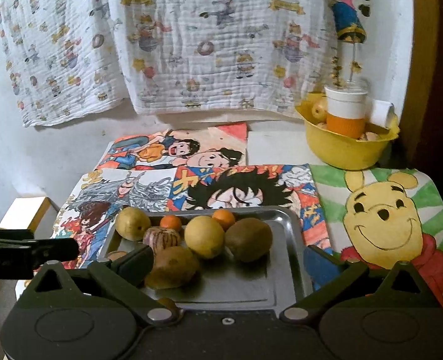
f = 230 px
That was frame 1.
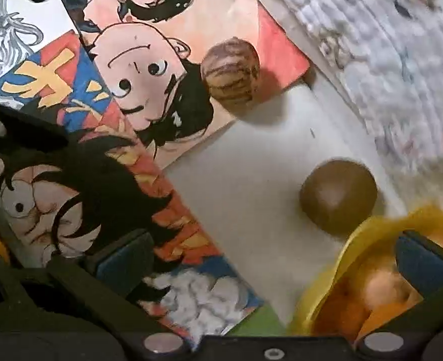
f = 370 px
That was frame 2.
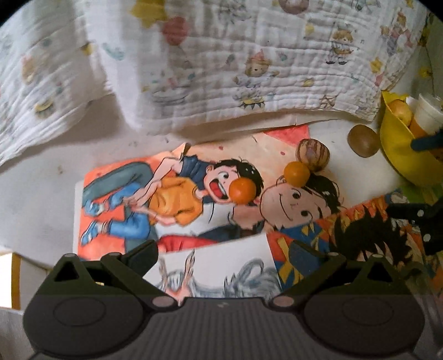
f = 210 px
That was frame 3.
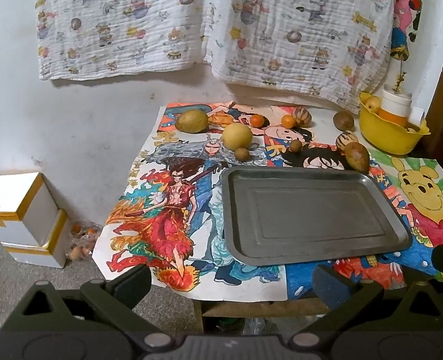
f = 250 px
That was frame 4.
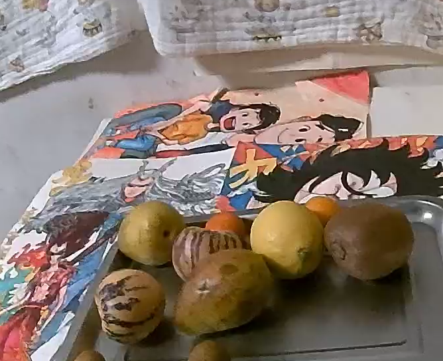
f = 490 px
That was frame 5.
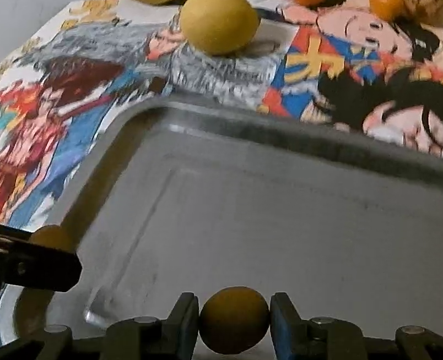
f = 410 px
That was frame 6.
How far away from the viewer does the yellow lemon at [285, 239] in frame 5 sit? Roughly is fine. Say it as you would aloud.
thirty-four centimetres

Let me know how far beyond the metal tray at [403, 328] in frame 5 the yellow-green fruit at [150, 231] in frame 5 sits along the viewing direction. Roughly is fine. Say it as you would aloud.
eleven centimetres

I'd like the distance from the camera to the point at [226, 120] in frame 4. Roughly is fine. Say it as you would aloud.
sixty-one centimetres

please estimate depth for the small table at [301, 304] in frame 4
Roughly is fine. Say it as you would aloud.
twenty-seven centimetres

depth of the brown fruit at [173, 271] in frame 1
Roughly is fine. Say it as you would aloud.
twenty-six centimetres

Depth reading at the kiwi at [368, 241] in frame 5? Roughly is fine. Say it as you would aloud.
thirty-two centimetres

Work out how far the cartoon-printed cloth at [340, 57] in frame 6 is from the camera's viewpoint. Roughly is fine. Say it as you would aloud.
thirty-three centimetres

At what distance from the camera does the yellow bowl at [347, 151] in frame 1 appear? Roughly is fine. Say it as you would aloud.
thirty-seven centimetres

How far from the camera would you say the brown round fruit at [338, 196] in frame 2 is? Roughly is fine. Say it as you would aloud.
twenty-seven centimetres

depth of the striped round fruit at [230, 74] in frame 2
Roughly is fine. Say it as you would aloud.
twenty-six centimetres

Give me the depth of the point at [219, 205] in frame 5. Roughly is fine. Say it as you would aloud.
forty-eight centimetres

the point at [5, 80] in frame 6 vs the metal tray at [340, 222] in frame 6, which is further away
the point at [5, 80] in frame 6

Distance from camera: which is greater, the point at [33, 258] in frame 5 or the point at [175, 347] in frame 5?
the point at [33, 258] in frame 5

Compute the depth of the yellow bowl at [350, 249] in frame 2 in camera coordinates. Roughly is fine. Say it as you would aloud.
twenty centimetres

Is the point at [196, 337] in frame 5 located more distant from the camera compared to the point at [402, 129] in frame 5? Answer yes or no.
no

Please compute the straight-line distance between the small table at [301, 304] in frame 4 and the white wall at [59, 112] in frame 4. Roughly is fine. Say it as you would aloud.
eighty-five centimetres

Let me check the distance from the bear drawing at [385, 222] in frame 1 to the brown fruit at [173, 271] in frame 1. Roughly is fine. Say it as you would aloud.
thirty-three centimetres

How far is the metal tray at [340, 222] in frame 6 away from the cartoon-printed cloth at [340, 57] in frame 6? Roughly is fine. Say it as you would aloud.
sixteen centimetres

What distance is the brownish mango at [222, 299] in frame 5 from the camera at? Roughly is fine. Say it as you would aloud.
thirty-one centimetres

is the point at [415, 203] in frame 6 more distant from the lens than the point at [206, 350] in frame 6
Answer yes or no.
yes

